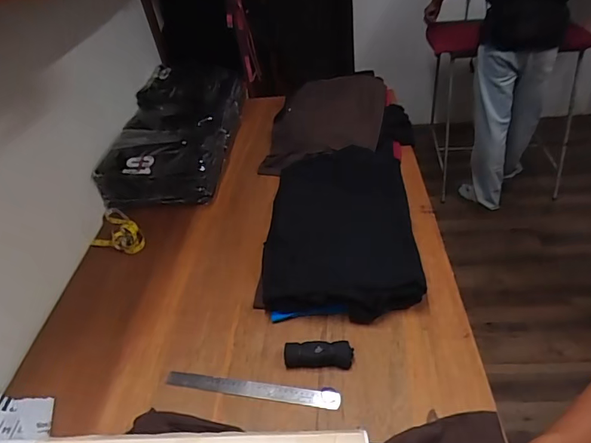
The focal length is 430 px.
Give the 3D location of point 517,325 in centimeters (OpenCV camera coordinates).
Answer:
(91.3, 42.6, 171.0)

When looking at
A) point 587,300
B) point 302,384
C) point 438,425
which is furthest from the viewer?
point 587,300

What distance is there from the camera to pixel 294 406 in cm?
75.6

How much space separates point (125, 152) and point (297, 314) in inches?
27.56

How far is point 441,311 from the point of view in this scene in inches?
34.53

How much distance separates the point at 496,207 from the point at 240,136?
1.528m

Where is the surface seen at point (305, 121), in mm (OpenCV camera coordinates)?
(36, -362, 1553)

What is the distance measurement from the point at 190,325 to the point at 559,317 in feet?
5.117

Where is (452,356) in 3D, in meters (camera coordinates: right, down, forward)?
(0.298, 0.256, 0.800)

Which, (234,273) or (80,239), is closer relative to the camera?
(234,273)

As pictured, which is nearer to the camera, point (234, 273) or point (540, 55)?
point (234, 273)

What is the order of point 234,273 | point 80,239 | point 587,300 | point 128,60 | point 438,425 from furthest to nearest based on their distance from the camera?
point 587,300
point 128,60
point 80,239
point 234,273
point 438,425

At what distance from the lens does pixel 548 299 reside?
1804 mm

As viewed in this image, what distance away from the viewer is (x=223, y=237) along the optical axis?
3.616ft

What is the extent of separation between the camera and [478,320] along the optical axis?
173.6 cm

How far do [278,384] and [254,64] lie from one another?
51.23 inches

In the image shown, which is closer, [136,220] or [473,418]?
[473,418]

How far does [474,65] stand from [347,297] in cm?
177.4

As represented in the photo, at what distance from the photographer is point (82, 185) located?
1162 millimetres

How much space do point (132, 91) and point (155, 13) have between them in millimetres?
342

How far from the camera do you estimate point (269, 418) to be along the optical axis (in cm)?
74.8

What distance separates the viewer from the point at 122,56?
4.555ft

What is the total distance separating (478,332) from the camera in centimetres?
169.7
